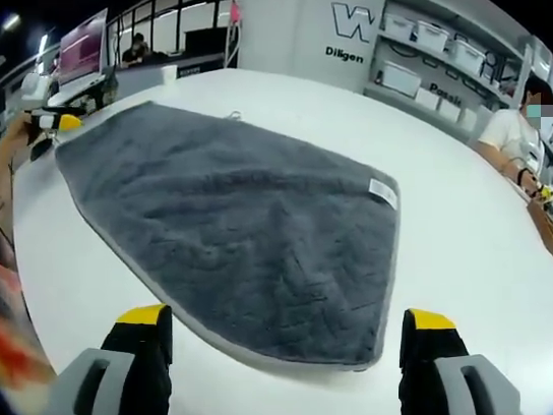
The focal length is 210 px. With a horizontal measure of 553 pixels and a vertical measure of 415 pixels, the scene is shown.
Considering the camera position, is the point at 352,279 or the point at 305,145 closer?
the point at 352,279

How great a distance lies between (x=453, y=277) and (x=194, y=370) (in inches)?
11.86

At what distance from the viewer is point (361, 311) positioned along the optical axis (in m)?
0.160

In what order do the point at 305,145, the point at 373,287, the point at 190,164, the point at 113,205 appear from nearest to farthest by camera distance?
1. the point at 373,287
2. the point at 113,205
3. the point at 190,164
4. the point at 305,145

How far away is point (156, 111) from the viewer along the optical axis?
452 millimetres

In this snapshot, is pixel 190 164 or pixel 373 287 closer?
pixel 373 287

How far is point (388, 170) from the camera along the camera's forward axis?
355 mm

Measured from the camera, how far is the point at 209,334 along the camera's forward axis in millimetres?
142

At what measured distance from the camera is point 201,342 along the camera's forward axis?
0.445 feet

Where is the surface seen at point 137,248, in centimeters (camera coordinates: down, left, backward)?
(4.2, 14.4, -18.7)

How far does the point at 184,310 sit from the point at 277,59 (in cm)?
287.4

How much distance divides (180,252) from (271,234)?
9.4 cm

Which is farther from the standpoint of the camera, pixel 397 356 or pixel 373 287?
pixel 373 287

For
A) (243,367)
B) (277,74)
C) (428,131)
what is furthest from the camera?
(277,74)

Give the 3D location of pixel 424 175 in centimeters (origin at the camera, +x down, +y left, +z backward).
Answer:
(-6.9, -30.7, -36.8)

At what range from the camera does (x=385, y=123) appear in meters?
0.574

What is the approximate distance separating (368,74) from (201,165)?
253.5cm

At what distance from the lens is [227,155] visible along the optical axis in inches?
12.56

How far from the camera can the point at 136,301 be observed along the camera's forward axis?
0.486ft

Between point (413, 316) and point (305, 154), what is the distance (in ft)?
0.964

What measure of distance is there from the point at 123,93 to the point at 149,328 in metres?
3.127

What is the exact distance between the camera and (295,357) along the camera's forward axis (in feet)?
0.434

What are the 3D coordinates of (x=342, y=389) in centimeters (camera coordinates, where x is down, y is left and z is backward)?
(13.9, -5.0, -11.5)
